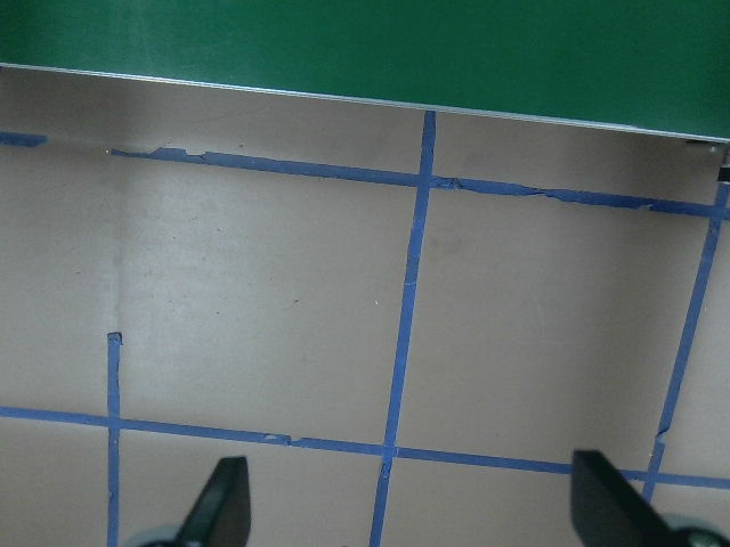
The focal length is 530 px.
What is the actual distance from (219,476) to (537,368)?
0.37m

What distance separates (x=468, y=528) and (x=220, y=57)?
446 millimetres

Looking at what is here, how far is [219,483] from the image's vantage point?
0.421 ft

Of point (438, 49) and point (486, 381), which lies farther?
point (486, 381)

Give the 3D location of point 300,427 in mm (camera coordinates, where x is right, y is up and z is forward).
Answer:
(-62, -139, 470)

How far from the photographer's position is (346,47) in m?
0.34

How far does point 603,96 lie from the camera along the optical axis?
33.9cm

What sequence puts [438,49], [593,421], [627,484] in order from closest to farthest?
1. [627,484]
2. [438,49]
3. [593,421]

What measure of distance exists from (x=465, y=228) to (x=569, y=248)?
8.7 centimetres

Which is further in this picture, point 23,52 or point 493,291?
point 493,291

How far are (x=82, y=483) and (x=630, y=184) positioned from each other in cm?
54.7

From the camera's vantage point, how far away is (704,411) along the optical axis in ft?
1.52

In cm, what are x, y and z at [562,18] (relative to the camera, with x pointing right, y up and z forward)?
(12.2, 16.0, 33.1)

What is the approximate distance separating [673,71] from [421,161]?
179 mm

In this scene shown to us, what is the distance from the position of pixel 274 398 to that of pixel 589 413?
0.910ft

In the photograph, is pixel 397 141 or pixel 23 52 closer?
pixel 23 52

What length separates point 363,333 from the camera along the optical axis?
0.45m

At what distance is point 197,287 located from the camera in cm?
44.4

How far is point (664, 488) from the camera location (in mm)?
478

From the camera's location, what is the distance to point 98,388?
46.5 cm

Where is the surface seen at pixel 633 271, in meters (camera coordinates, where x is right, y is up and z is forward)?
(0.219, 0.001, 0.436)

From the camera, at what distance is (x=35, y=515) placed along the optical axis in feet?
1.62

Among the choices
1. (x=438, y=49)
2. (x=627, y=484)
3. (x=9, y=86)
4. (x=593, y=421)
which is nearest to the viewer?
(x=627, y=484)
